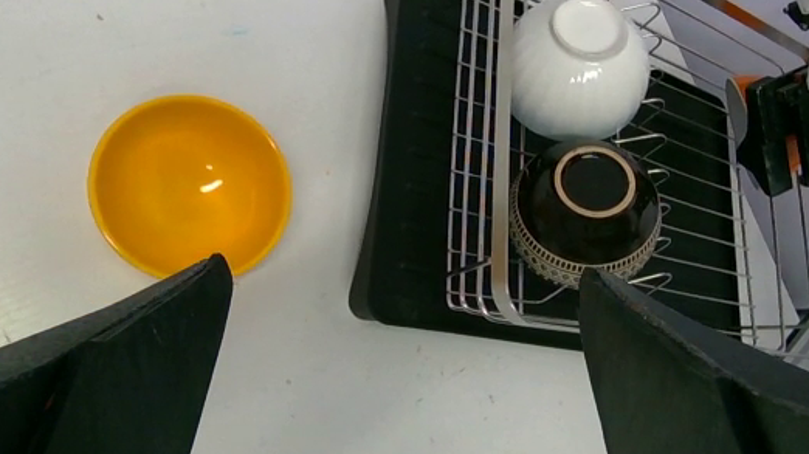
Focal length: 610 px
In the picture, would the dish rack at (496,290) be moved right or left to get to the yellow-orange bowl at (189,182)?
1) right
2) left
2
Horizontal position check: is the yellow-orange bowl at (189,182) right or left of the white bowl at (581,58) in the image?
1) right
2) left
2
If the gripper were moved 11cm forward, would its fingertips pass beyond the white bowl at (581,58)?
1) Yes
2) No
2
The white bowl at (581,58) stays where it is. Does the dish rack at (496,290) need to move up or down in the image to get there?
1) down
2) up
2
